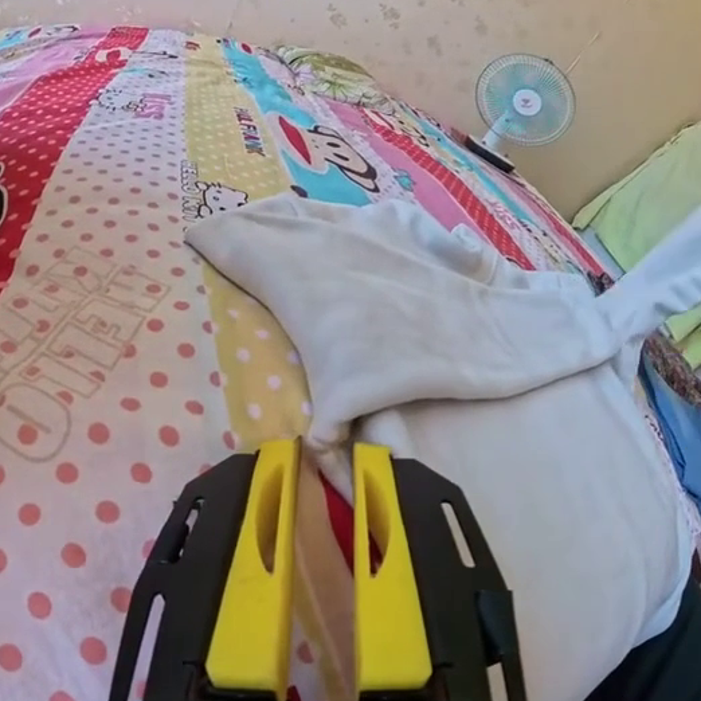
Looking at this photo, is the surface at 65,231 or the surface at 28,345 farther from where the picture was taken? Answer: In this photo, of the surface at 65,231 and the surface at 28,345, the more distant one is the surface at 65,231.
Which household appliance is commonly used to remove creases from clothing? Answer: A clothes iron.
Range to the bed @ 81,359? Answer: The depth of the bed @ 81,359 is 13.7 centimetres.
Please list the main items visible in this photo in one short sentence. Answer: The photo shows a white long-sleeved garment, a bed with a colourful patterned cover, an electric fan, some green and blue fabric, and a yellow and black gripper.
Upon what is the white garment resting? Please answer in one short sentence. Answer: The white garment is resting on the colourful patterned bed cover.
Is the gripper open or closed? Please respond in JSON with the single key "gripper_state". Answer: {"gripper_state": "open"}
